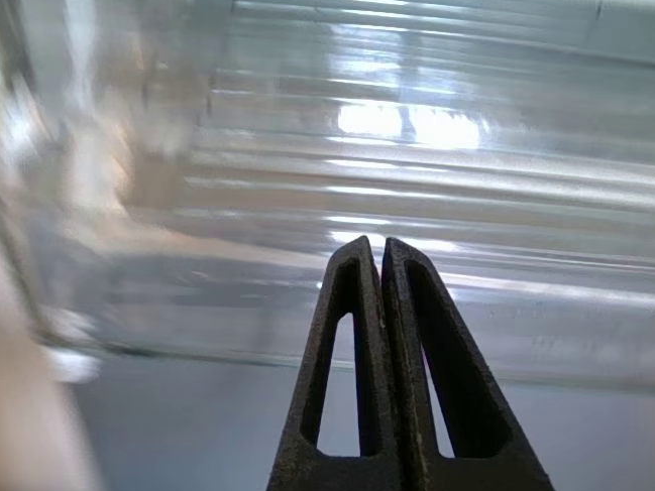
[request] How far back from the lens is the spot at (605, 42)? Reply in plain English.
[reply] Looking through the camera, the spot at (605, 42) is about 0.471m away.
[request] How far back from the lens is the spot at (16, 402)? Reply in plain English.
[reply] Looking through the camera, the spot at (16, 402) is about 0.721m away.
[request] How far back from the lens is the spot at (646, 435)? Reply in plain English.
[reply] Looking through the camera, the spot at (646, 435) is about 0.591m away.
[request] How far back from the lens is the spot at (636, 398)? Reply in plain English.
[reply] Looking through the camera, the spot at (636, 398) is about 0.551m away.
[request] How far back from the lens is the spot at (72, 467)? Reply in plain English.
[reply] Looking through the camera, the spot at (72, 467) is about 0.813m away.
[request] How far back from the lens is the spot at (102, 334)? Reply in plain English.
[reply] Looking through the camera, the spot at (102, 334) is about 0.504m away.
